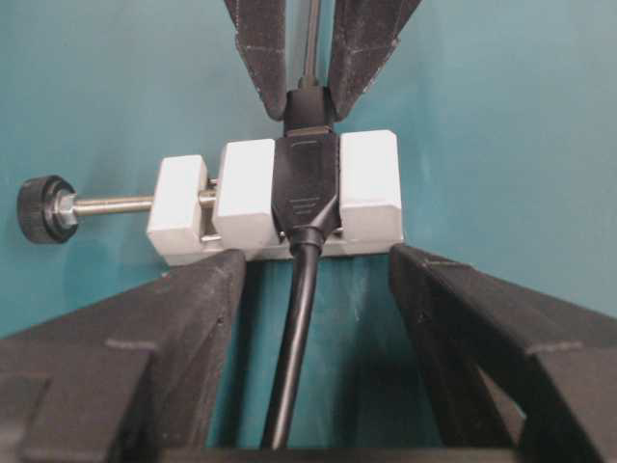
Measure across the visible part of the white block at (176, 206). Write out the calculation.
Real size ≈ 2.8 cm
Edges: (173, 255), (180, 156)
Size in the image = √((180 - 173)² + (255 - 156)²) = 99 px
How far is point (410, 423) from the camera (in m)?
0.149
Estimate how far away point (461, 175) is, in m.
0.183
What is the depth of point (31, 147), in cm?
21.4
